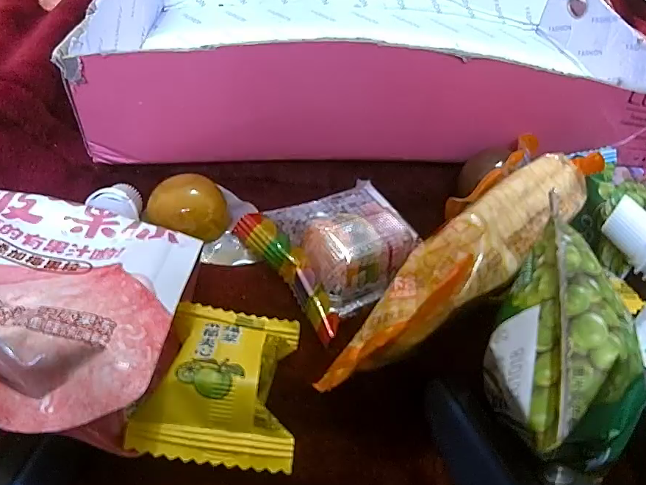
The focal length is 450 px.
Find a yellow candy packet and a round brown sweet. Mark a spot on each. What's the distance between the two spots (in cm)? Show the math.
Yellow candy packet: pixel (206, 412), depth ~ 8.5 cm
Round brown sweet: pixel (187, 202), depth ~ 14.2 cm
Gap across the image ~ 5.0 cm
Depth gap = 14.2 - 8.5 = 5.7 cm
Total distance = sqrt(gap across the image**2 + depth gap**2) = sqrt(5.0**2 + 5.7**2) = 7.6 cm
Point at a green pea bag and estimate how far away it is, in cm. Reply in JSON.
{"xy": [562, 365], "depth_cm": 6.2}
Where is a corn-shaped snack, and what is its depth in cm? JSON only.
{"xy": [476, 252], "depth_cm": 9.7}
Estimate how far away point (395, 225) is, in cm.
12.6
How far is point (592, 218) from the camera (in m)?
0.113
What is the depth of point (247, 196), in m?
0.157
